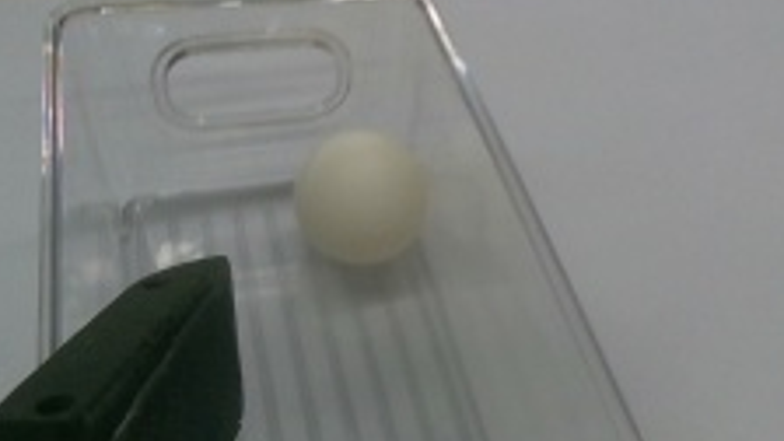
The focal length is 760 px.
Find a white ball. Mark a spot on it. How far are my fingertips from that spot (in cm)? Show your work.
Where the fingertips would meet: pixel (512, 302), depth ≈ 11.4 cm
White ball: pixel (362, 180), depth ≈ 23.2 cm
Ahead = object depth − fingertip depth = 23.2 − 11.4 = 11.8 cm
Right of the fingertips ≈ -3.6 cm
Down from the fingertips ≈ -3.0 cm
Distance = √(ahead² + right² + down²) = √(11.8² + (-3.6)² + (-3.0)²) = 12.7 cm
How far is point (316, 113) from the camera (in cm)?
24.4
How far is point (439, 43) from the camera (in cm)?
20.7
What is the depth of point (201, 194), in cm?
25.3
